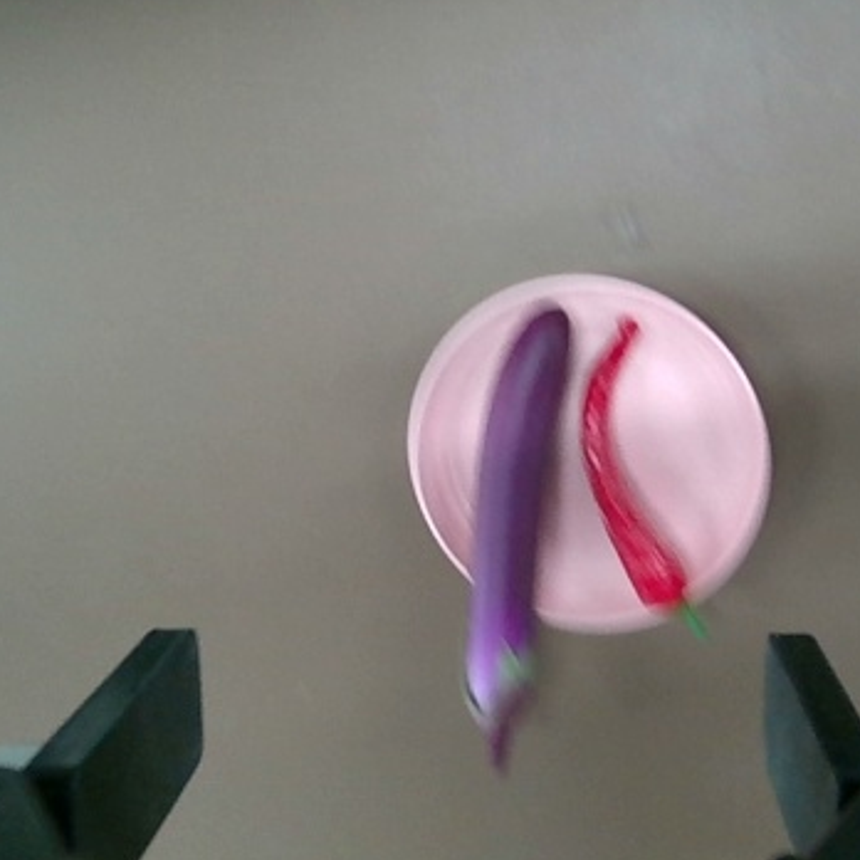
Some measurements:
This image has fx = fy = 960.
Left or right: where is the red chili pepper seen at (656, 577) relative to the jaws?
right
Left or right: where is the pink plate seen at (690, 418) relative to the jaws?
right
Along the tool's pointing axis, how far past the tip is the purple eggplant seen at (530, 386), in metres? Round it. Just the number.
0.35
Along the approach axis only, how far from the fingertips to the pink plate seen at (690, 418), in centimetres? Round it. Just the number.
37
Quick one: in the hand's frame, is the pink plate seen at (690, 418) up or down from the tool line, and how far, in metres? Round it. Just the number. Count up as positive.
-0.04
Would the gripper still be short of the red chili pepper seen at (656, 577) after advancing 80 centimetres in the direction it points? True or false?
false
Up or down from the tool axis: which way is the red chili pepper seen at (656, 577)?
down
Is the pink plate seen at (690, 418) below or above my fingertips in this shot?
above
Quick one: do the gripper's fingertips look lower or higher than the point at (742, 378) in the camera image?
lower
